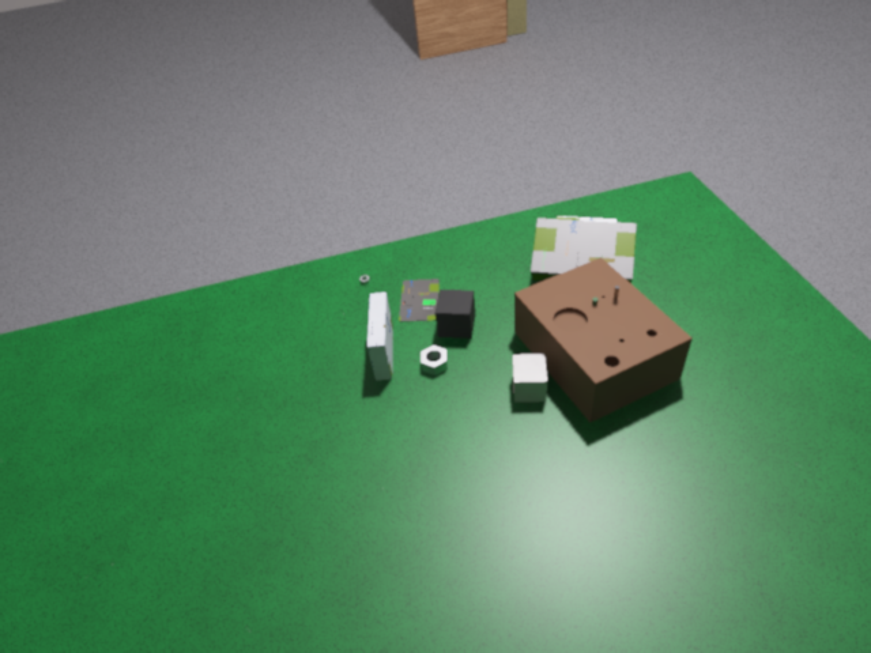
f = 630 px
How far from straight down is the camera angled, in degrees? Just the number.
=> 45
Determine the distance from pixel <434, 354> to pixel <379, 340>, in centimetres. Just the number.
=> 9
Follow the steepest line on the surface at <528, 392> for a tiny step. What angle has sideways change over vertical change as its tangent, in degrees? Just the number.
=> 0
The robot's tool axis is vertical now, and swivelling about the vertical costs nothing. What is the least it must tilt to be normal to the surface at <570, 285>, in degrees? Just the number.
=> 0
